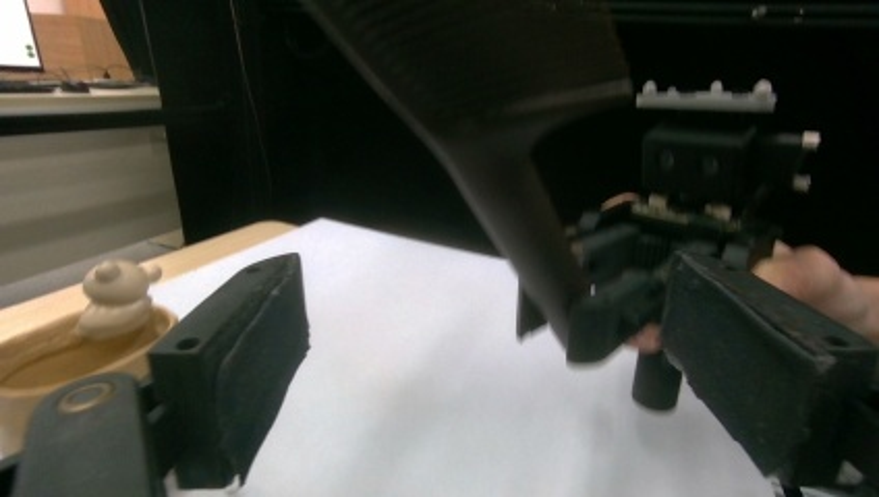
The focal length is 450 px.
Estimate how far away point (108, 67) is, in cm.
174.7
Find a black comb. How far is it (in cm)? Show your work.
Location: (486, 69)
Edges: (445, 164), (614, 35)
Size in pixels = √((614 − 445)² + (164 − 35)²) = 213 px
Physical size ≈ 4.5 cm
Depth = focal length × physical size ÷ size in pixels = 450 × 4.5 ÷ 213 = 9.5 cm
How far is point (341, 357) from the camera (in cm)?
33.8
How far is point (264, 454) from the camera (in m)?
0.250
